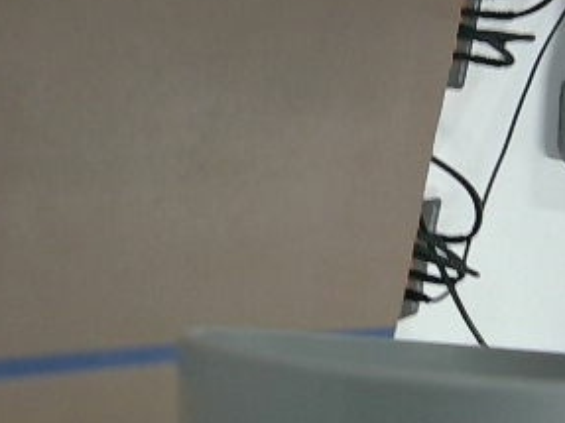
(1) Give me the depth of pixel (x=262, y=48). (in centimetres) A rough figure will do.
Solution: 44 cm
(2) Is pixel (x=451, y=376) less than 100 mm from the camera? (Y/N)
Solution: N
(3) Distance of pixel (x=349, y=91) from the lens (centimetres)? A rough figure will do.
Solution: 47 cm
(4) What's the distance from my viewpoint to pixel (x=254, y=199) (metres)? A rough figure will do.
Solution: 0.46 m
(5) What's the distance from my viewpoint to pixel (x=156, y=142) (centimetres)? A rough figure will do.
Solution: 42 cm
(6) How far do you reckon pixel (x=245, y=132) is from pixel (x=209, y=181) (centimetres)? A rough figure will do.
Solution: 3 cm
